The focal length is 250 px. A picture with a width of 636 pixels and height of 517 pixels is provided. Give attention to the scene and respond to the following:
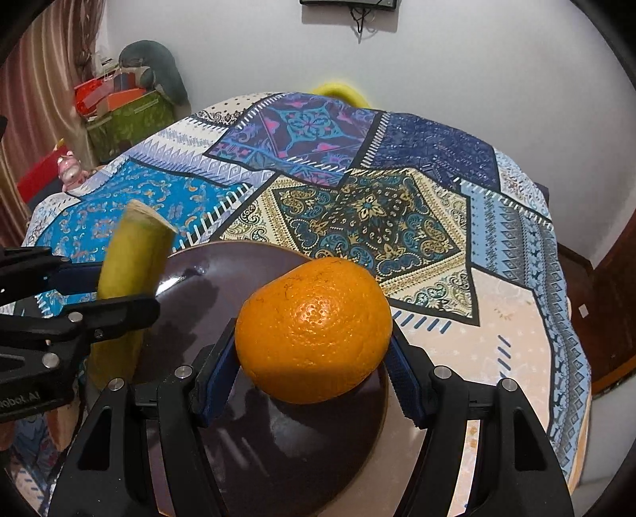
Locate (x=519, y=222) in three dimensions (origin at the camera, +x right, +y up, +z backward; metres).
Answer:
(0.273, 0.054, -0.233)

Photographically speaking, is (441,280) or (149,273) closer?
(149,273)

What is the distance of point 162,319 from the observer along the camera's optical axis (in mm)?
148

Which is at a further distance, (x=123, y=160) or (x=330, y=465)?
(x=123, y=160)

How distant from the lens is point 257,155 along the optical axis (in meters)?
0.303

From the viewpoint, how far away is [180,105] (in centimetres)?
108.8

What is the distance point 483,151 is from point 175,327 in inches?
18.15

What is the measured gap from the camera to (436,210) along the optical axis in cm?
24.3

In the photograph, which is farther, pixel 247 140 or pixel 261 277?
pixel 247 140

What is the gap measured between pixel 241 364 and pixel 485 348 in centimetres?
16.8

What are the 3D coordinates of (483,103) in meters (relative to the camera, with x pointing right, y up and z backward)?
(0.768, 0.710, -0.712)

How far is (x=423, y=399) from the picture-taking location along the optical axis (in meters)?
0.062

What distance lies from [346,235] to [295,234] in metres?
0.048

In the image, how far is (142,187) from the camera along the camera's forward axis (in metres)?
0.253

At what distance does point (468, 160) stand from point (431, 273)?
224mm

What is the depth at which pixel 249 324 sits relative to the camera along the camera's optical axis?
91 mm

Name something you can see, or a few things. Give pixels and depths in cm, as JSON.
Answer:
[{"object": "dark plate", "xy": [187, 275], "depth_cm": 16.7}, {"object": "orange", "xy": [314, 330], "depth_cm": 8.0}]

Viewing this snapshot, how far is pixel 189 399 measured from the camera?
0.208 ft
